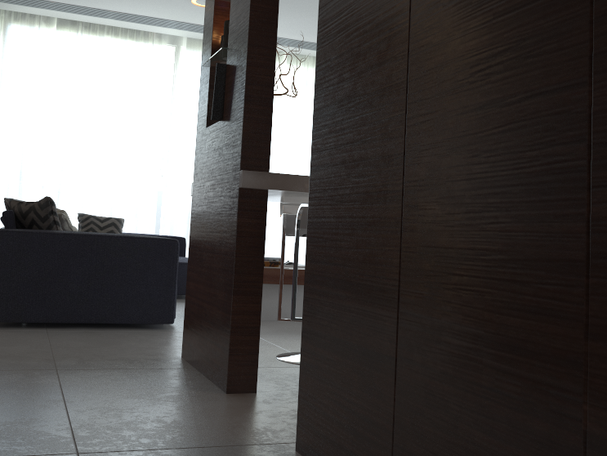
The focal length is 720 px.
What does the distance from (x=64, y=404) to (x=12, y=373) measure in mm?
514

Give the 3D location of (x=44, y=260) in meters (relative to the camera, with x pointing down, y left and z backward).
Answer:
(0.17, 1.35, -3.77)

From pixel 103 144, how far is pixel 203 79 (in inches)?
168

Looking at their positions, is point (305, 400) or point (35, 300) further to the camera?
point (35, 300)

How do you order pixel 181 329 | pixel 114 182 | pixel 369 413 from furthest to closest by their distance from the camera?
pixel 114 182
pixel 181 329
pixel 369 413

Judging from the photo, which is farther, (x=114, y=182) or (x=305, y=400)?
(x=114, y=182)

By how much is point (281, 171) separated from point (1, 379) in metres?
5.43

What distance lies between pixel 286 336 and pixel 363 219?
254 centimetres

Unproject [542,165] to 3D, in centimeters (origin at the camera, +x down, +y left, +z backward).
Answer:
(-9, -35, -105)

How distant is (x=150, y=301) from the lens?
13.1ft

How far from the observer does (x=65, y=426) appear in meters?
1.97

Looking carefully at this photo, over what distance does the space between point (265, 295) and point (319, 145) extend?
9.75 ft

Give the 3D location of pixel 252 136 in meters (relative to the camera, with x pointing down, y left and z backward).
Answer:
(-0.32, 0.18, -2.52)

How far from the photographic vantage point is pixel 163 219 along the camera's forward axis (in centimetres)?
742

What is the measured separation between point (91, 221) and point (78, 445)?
4811 mm

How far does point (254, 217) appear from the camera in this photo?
252 centimetres

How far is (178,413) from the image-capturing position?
2.18 m

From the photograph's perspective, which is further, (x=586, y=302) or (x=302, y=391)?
(x=302, y=391)

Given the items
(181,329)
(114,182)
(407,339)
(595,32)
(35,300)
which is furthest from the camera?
(114,182)

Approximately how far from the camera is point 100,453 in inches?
69.2

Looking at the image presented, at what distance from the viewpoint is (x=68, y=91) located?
6.99 metres

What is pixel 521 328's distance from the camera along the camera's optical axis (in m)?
1.08

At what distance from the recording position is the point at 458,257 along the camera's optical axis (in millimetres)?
1237
